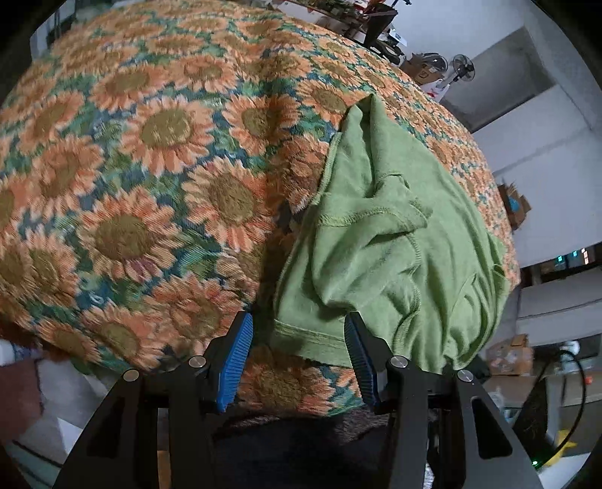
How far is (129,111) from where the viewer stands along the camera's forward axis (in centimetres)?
13.0

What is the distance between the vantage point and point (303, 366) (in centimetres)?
16.3

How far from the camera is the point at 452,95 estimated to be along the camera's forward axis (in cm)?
253.8

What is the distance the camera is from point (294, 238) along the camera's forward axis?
0.18 metres

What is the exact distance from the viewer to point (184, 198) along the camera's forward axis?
0.507 ft

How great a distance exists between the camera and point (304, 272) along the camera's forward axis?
0.16 m

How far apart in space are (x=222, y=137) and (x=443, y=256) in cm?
25.4

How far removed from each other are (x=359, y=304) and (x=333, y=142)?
14.6 cm

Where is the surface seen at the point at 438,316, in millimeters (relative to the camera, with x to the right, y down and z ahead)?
(141, 62, 200)

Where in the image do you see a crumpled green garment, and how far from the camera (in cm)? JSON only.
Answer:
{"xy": [380, 241], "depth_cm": 17.1}

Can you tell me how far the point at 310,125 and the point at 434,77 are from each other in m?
3.02

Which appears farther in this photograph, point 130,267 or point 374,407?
point 130,267

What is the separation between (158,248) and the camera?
146 mm

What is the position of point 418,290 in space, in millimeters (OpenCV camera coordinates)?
(109, 31, 191)

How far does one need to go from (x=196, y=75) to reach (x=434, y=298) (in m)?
0.33

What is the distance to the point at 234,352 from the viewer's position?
8.6 cm

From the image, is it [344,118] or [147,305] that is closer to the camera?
[147,305]

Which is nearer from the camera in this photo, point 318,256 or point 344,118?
point 318,256
